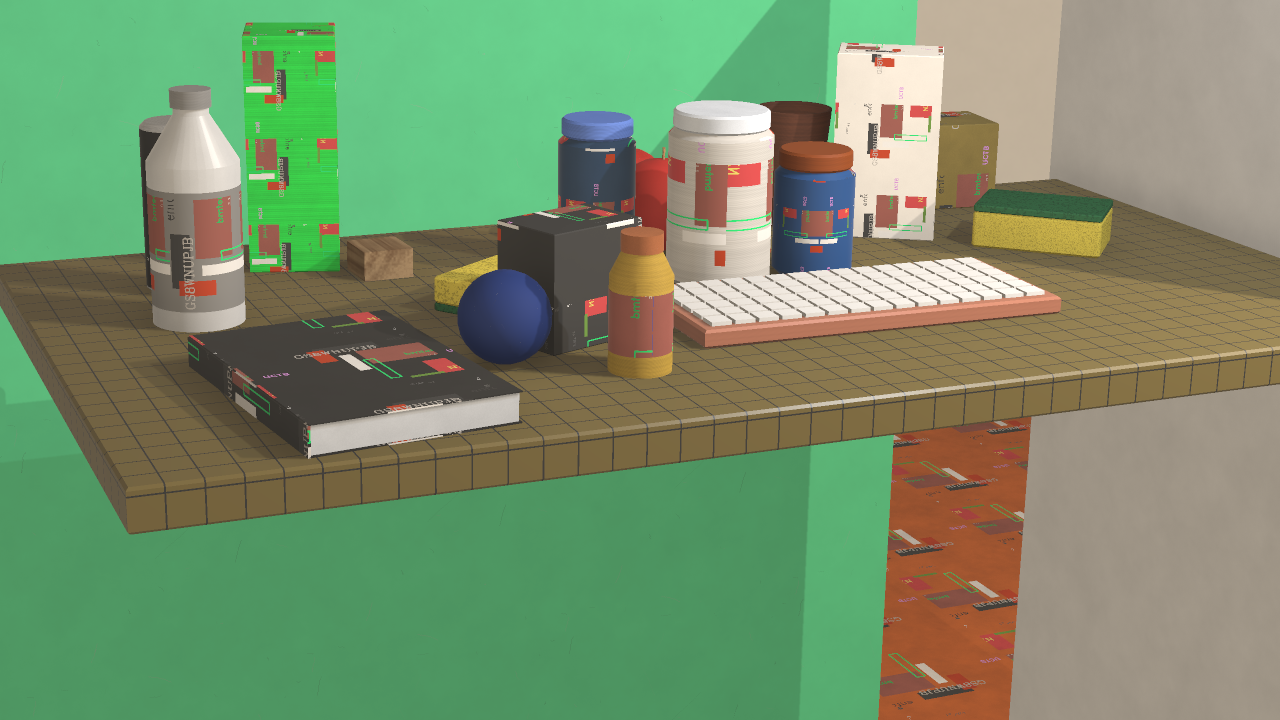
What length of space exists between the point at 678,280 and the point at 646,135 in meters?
0.616

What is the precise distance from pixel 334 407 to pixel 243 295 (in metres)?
0.286

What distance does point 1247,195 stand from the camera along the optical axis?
6.220 feet

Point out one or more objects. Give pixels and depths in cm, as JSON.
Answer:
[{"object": "keyboard", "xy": [852, 301], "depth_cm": 164.0}]

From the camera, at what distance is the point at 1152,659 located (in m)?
2.094

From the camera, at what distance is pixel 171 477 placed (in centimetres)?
129.6

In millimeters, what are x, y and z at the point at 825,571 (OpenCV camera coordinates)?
(220, 251, 2571)

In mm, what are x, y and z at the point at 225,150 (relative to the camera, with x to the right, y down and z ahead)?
(-301, -152, 1574)

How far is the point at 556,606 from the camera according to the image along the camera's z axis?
95.90 inches

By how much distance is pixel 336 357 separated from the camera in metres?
1.460

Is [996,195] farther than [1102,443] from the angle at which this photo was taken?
No

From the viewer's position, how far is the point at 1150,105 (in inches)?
79.10

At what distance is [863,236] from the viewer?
190.7 cm

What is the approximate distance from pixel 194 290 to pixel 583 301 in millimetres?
285

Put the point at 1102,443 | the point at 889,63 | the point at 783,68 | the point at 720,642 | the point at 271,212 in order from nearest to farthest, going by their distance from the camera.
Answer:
the point at 271,212 → the point at 889,63 → the point at 1102,443 → the point at 783,68 → the point at 720,642

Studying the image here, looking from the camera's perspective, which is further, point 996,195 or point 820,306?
point 996,195

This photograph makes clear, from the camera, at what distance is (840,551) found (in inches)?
101.25

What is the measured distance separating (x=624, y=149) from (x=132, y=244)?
24.26 inches
